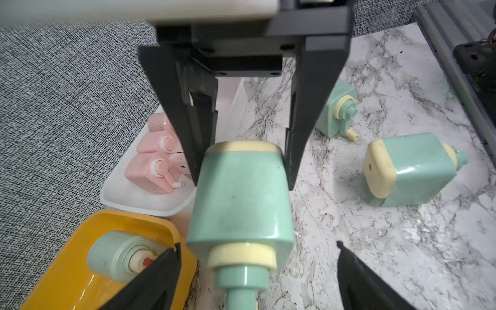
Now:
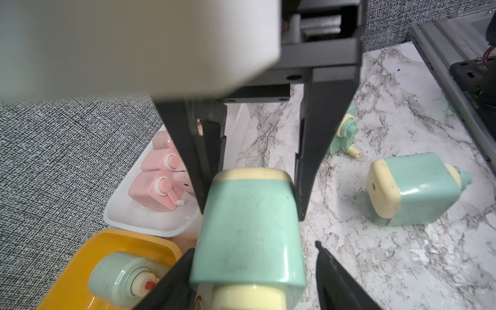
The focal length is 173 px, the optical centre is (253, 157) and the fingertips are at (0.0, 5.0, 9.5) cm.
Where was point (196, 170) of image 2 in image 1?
[189, 140]
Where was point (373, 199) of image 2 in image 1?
[369, 180]
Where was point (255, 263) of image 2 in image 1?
[249, 224]
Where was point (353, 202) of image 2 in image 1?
[349, 184]
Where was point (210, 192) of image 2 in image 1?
[203, 163]
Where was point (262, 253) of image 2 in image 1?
[255, 215]
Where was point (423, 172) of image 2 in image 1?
[420, 152]
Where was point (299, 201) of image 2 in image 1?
[289, 170]
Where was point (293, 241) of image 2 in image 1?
[282, 204]
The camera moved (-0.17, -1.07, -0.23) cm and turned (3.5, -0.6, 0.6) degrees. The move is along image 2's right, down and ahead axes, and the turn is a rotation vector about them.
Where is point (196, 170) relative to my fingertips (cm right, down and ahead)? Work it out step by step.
Same point in image 1: (189, 140)
Lens distortion: small, but non-square pixels can throw off triangulation
Depth ≈ 10.3 cm
Right of the camera = (x - centre x) * depth / focal length = (196 - 253) * 10.3 / 173 = -3.4 cm
Down from the camera = (y - centre y) * depth / focal length = (170 - 157) * 10.3 / 173 = 0.8 cm
From the fingertips = (right, down, depth) - fingertips = (-3.4, 0.8, 10.3) - (0.0, 5.0, 9.5) = (-3.4, -4.2, 0.8) cm
Between the fingers? no
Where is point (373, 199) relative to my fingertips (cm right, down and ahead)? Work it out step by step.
Same point in image 1: (369, 180)
Lens distortion: small
Without the rotation = (369, 180) rotated by (-3.5, 0.6, -0.6) degrees = (373, 190)
Shift in y = 190 - 199 = -9 px, too small to triangulate
Depth ≈ 21.3 cm
Right of the camera ≈ 14.8 cm
Down from the camera ≈ 4.8 cm
From the fingertips = (right, down, depth) - fingertips = (14.8, 4.8, 21.3) - (0.0, 5.0, 9.5) = (14.8, -0.2, 11.8) cm
Between the fingers? no
